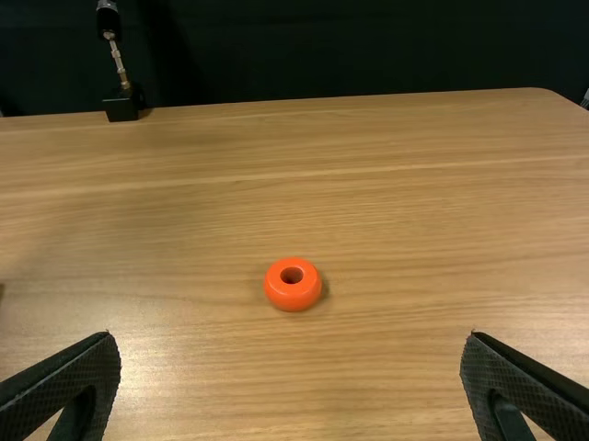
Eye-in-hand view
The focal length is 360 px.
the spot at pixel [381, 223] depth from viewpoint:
13.4 in.
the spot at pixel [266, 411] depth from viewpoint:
8.3 in.
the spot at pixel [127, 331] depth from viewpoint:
10.2 in.
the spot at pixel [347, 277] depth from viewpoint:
11.5 in.
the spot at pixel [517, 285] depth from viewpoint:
10.9 in.
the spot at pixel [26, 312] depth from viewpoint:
10.8 in.
